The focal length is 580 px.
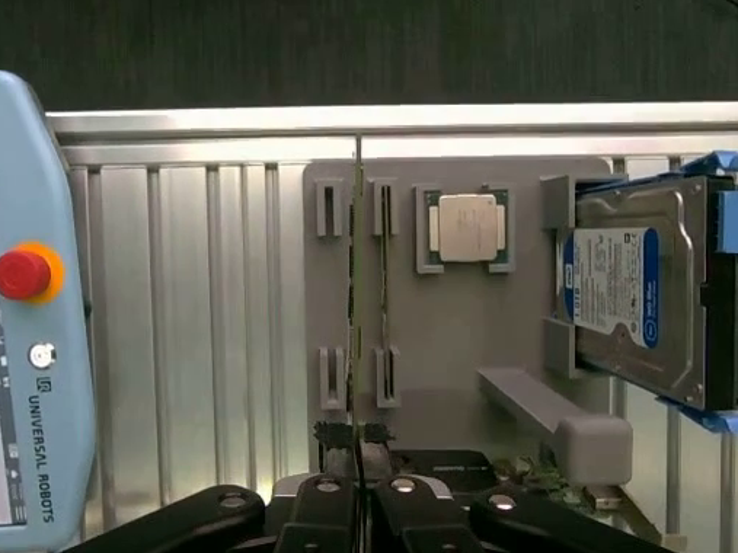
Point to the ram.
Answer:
(360, 316)

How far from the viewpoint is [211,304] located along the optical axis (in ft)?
1.260

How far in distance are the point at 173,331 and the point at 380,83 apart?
97.2cm

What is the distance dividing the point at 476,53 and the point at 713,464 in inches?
40.49

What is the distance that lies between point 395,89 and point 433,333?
0.950 m

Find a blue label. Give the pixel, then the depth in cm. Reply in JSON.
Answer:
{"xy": [636, 291], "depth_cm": 29.8}

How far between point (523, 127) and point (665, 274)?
6.46 inches

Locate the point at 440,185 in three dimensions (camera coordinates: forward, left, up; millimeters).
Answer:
(375, -46, 59)

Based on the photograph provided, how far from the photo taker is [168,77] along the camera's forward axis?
117.4cm

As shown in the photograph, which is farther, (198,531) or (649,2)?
(649,2)

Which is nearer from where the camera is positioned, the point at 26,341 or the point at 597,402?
the point at 26,341

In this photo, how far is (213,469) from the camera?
1.281 feet

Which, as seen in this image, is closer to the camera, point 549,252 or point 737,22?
point 549,252

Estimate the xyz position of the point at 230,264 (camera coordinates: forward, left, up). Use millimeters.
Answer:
(384, 94, 8)

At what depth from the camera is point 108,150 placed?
14.51 inches

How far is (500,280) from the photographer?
1.289 ft

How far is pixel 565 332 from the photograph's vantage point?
14.48 inches

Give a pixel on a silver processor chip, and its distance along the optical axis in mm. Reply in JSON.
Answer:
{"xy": [465, 226], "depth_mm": 375}

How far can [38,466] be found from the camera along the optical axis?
33.7 cm

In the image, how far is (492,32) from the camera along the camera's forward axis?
4.101 ft
